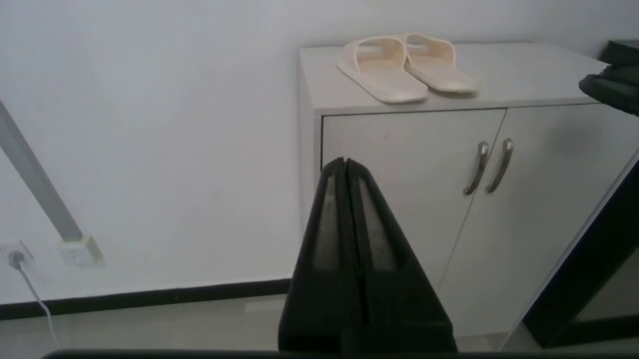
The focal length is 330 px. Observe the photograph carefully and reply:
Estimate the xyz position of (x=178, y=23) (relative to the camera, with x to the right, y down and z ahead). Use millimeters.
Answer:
(-216, -249, 496)

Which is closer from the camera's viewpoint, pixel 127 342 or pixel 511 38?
pixel 511 38

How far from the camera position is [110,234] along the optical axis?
0.700m

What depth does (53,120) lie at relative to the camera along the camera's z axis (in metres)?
0.548

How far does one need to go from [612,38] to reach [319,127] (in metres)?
0.690

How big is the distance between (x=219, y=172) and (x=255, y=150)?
0.290ft

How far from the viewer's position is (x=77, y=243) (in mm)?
682

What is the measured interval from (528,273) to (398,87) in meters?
0.470

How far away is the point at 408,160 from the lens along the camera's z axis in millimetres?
391

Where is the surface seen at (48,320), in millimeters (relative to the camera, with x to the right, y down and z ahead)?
(-673, 342, 797)

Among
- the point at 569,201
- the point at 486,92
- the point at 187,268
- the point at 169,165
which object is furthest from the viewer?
the point at 187,268

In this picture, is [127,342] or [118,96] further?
[127,342]

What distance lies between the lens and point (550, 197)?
0.474 meters

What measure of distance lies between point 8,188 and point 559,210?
96.7 cm

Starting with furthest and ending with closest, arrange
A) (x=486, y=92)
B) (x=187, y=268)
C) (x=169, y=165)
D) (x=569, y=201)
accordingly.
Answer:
(x=187, y=268) > (x=169, y=165) > (x=569, y=201) > (x=486, y=92)

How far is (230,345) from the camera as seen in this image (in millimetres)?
780

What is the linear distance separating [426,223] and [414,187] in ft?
0.256

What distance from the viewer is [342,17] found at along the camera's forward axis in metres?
0.529

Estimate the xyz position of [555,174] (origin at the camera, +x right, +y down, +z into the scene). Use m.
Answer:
(0.333, -0.014, 0.447)

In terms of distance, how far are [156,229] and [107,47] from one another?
0.381m

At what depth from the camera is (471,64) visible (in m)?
0.473

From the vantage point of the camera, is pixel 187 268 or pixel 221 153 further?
pixel 187 268

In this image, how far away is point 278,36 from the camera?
20.80 inches
